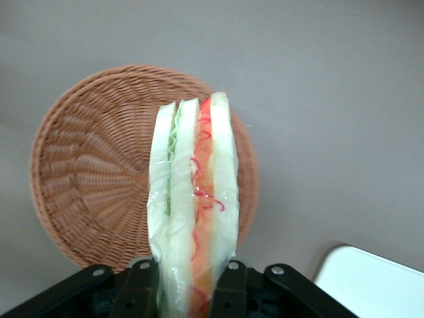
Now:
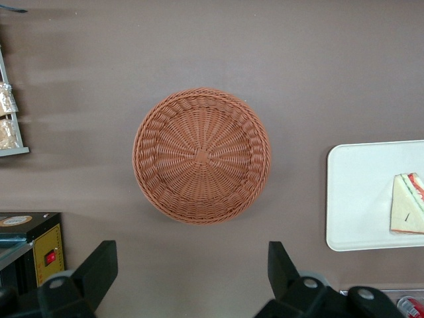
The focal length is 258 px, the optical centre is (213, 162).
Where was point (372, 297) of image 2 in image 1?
on the gripper
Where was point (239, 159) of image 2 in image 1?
hidden
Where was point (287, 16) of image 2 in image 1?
[364, 31]
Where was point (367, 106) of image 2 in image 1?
[413, 210]
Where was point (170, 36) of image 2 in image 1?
out of view
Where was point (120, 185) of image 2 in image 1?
[14, 166]
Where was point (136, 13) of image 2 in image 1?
out of view
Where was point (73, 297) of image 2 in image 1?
on the gripper
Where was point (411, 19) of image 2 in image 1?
out of view
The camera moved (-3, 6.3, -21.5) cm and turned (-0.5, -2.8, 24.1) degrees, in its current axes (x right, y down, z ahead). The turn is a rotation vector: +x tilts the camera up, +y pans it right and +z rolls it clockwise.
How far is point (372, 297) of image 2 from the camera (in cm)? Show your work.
Match in image 1: it moves with the camera, so can't triangulate
Estimated depth ≈ 9.2 cm
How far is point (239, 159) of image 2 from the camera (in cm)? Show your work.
Match in image 1: hidden, so can't triangulate
Estimated depth ≈ 58.7 cm
